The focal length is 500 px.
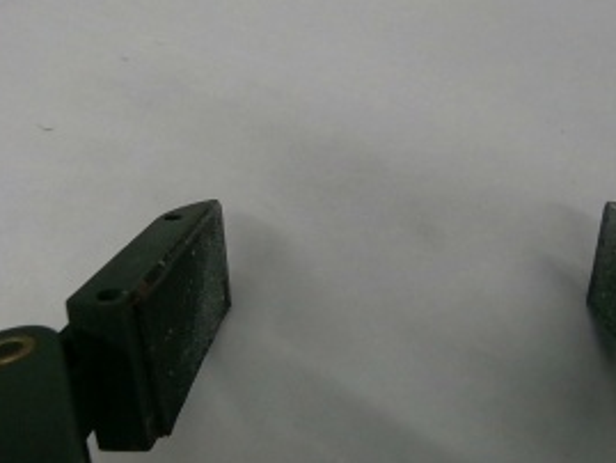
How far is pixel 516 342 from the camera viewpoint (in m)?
0.096

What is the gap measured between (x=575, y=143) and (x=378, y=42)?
58 mm

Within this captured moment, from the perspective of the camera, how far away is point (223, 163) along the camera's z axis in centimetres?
12.1

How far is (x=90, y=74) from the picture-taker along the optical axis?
0.137m

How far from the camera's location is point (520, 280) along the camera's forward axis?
0.331ft

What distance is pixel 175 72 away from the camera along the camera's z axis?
135 millimetres

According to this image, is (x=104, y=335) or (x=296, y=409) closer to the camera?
(x=104, y=335)

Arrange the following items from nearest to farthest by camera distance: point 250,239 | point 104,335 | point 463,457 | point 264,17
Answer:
1. point 104,335
2. point 463,457
3. point 250,239
4. point 264,17

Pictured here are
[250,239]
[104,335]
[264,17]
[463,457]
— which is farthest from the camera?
[264,17]

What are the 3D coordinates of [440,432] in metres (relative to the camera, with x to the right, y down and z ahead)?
(0.025, 0.037, 0.091)

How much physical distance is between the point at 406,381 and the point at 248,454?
32mm

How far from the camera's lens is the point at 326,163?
118 mm

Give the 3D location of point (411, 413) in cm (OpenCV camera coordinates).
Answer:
(1.9, 3.4, 9.3)

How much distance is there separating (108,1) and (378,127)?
0.294 feet

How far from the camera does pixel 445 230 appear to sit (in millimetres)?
107

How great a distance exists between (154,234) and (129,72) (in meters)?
0.075

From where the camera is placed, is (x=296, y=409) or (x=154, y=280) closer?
(x=154, y=280)

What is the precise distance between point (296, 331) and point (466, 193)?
49mm

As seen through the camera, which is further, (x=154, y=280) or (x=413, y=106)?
(x=413, y=106)

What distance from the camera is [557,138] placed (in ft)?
0.375

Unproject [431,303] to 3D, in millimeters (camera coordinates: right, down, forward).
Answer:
(26, 15, 101)

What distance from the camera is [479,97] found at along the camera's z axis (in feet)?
0.399

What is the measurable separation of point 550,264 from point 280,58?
8.6cm
